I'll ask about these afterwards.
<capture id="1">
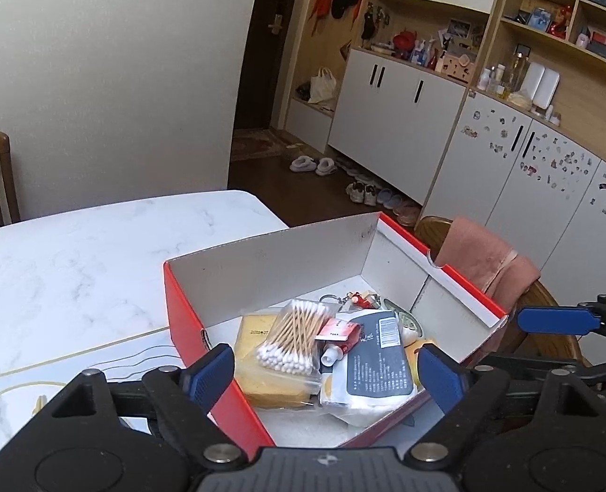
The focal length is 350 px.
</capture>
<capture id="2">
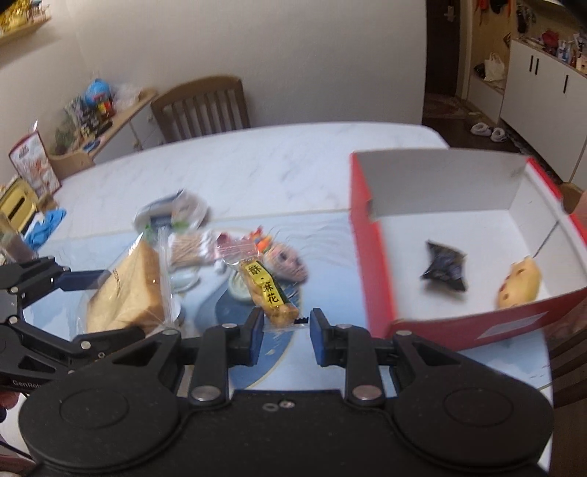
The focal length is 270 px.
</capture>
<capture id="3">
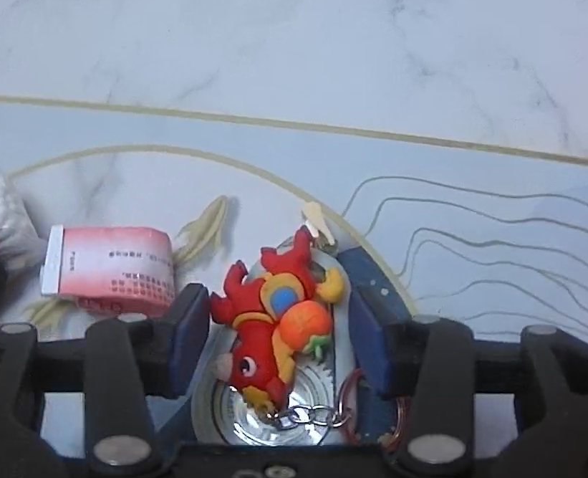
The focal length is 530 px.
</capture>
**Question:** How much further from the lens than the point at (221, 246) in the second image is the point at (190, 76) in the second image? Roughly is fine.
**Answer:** Roughly 27 inches.

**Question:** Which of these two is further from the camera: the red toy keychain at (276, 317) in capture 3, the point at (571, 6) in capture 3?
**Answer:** The point at (571, 6) in capture 3 is the more distant one.

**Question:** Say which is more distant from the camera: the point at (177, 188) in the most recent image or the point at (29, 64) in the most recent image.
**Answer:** The point at (29, 64) in the most recent image lies farther out.

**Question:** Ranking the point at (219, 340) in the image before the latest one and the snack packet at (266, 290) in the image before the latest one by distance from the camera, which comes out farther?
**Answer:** That would be the snack packet at (266, 290) in the image before the latest one.

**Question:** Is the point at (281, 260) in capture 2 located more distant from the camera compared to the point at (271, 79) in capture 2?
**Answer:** no

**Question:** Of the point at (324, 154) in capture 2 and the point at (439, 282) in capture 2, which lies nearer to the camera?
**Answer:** I'd say the point at (439, 282) in capture 2.

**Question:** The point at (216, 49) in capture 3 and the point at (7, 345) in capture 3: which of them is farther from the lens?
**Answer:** Farther: the point at (216, 49) in capture 3

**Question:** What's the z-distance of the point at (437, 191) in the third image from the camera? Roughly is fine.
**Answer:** 8 inches from the camera.

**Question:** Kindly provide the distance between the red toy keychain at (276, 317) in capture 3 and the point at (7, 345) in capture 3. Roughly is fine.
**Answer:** My estimate is 3 inches.

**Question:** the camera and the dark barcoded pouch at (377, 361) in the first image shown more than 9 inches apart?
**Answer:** yes

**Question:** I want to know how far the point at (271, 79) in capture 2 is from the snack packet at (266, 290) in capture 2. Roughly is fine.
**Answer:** Estimated: 48 inches.

